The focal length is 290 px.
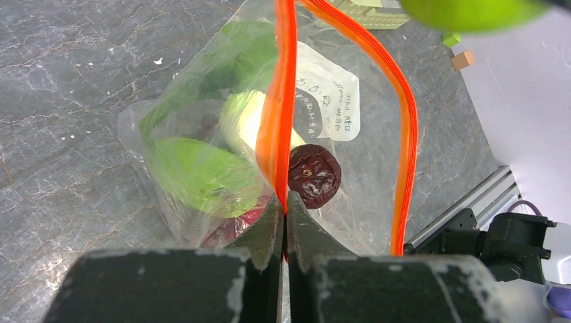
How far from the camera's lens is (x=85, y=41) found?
0.294m

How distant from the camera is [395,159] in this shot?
0.482 metres

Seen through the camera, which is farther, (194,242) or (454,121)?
(454,121)

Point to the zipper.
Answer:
(279, 101)

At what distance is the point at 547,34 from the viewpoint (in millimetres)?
526

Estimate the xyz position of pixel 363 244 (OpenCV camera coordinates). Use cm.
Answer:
(10.7, 11.9, 42.0)

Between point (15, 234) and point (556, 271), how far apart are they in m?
0.566

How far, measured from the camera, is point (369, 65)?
49.2 centimetres

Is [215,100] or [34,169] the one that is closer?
[34,169]

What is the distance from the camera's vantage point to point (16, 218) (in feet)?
0.805

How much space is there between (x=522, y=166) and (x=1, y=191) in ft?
2.791

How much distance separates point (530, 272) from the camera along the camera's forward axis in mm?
371

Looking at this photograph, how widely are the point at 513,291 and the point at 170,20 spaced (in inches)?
29.69

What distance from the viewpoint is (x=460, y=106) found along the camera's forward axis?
1.993ft

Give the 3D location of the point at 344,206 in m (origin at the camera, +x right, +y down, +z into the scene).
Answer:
(0.077, 0.063, 0.415)

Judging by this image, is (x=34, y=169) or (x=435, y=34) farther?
(x=435, y=34)

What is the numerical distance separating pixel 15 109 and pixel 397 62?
538 mm

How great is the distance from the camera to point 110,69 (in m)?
0.300
